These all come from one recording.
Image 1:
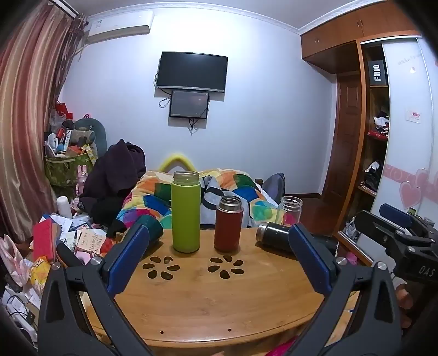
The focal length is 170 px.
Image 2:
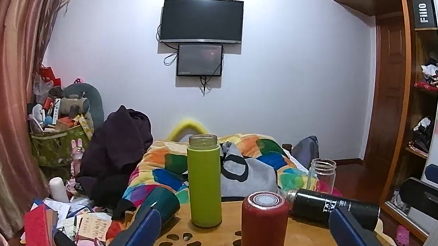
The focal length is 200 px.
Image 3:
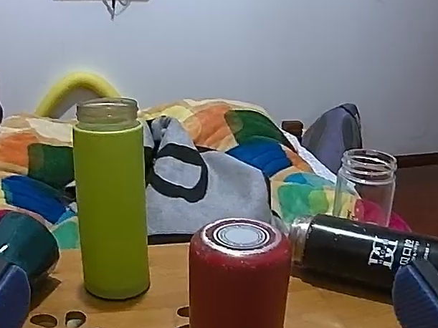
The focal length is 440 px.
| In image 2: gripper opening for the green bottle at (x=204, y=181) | 63 millimeters |
